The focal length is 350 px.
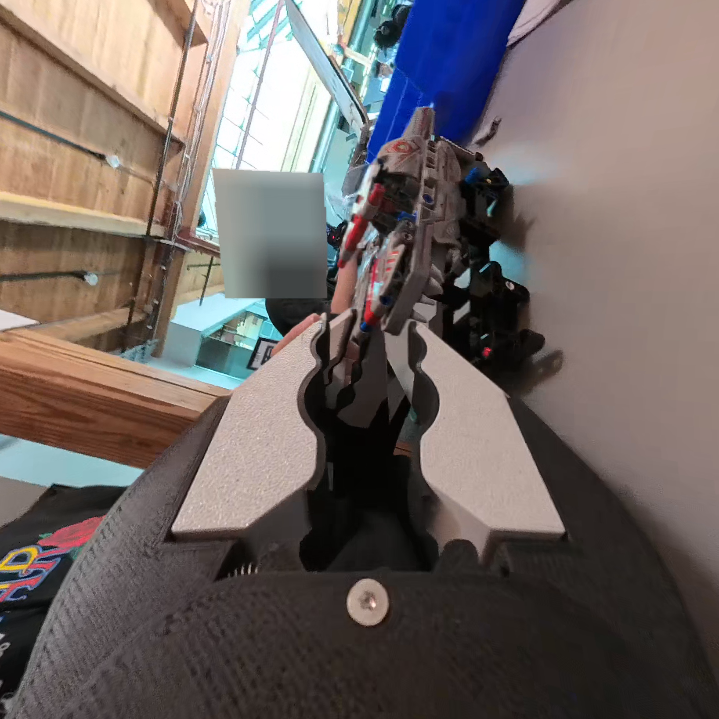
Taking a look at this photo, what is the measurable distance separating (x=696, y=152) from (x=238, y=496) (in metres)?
0.161

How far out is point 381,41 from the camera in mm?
3856

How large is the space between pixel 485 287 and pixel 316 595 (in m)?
0.148

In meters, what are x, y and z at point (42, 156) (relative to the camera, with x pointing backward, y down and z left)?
(-3.102, -1.744, 2.713)

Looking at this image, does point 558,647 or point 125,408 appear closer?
point 558,647

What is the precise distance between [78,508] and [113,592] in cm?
35.1

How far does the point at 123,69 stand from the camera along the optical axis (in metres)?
3.642

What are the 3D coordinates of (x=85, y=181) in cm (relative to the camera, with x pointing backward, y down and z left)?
(-366.4, -181.0, 277.6)

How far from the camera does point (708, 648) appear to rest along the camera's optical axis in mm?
69

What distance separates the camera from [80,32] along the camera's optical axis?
9.989 ft

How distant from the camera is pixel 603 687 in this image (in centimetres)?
4.2

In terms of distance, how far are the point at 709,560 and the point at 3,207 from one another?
3.882m

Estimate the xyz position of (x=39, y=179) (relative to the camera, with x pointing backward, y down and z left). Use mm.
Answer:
(-3150, -1566, 2779)

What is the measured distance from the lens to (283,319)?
138.1 centimetres

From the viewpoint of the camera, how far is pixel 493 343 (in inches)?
5.97

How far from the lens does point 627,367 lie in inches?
4.16

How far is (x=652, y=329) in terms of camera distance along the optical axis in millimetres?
102

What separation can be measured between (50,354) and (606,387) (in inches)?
39.87

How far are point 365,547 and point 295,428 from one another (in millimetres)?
172
